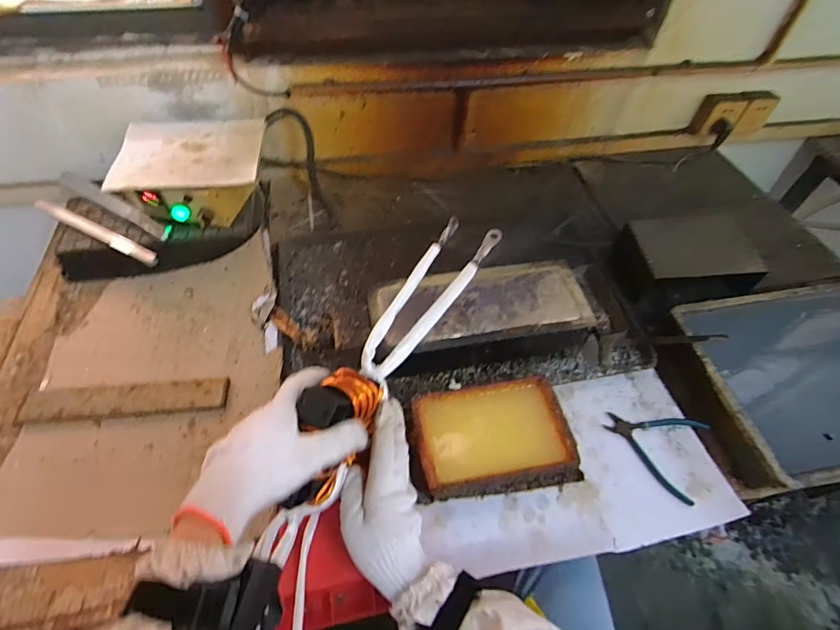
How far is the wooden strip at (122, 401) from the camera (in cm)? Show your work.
Edges: (20, 408), (227, 394)
Actual span across the line of sight ≈ 32.0 cm
Span in the image = √((227 − 20)² + (408 − 394)²) = 207 px
Focal length ≈ 430 px
Depth = focal length × actual span / span in the image = 430 × 32.0 / 207 = 66.5 cm
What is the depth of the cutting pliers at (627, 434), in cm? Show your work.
Edges: (607, 412), (706, 430)
Actual span across the line of sight ≈ 14.8 cm
Span in the image = √((706 − 607)² + (430 − 412)²) = 101 px
Depth = focal length × actual span / span in the image = 430 × 14.8 / 101 = 63.0 cm
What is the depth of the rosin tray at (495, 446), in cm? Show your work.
Edges: (413, 452), (569, 427)
Actual span across the line of sight ≈ 21.9 cm
Span in the image = √((569 − 413)² + (452 − 427)²) = 158 px
Depth = focal length × actual span / span in the image = 430 × 21.9 / 158 = 59.6 cm
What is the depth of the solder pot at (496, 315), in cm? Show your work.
Edges: (372, 324), (582, 289)
Actual span across the line of sight ≈ 35.4 cm
Span in the image = √((582 − 372)² + (324 − 289)²) = 213 px
Depth = focal length × actual span / span in the image = 430 × 35.4 / 213 = 71.5 cm
